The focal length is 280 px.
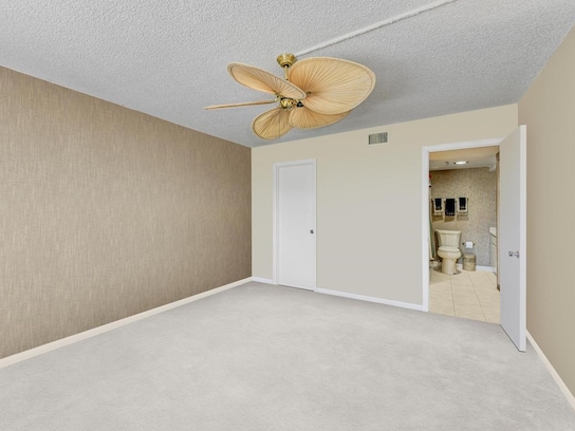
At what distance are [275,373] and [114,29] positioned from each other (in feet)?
8.92

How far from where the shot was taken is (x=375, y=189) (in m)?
3.97

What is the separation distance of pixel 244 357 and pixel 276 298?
1742 mm

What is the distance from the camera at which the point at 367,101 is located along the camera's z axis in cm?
304

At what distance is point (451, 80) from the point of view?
2.64 meters

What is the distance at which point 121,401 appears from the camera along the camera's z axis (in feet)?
5.94

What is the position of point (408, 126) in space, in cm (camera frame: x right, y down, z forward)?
(157, -117, 376)

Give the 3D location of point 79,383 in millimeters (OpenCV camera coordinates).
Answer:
(-1543, 1248, 1987)

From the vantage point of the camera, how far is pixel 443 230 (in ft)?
20.9

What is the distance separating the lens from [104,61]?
218 centimetres

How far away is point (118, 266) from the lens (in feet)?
10.1

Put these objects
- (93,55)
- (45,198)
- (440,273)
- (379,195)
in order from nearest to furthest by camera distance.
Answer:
(93,55)
(45,198)
(379,195)
(440,273)

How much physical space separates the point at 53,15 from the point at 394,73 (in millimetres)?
2516

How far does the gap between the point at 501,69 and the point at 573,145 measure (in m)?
0.91

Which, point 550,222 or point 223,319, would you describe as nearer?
point 550,222

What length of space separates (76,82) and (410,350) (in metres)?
3.97

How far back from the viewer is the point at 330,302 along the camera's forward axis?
13.0 ft

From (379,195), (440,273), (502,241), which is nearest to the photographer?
(502,241)

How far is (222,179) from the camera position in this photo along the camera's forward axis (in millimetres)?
4519

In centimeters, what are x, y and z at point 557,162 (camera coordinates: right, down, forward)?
(200, -40, 219)

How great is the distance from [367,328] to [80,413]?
8.47 feet

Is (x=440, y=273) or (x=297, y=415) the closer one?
(x=297, y=415)

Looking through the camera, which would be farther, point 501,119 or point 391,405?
point 501,119
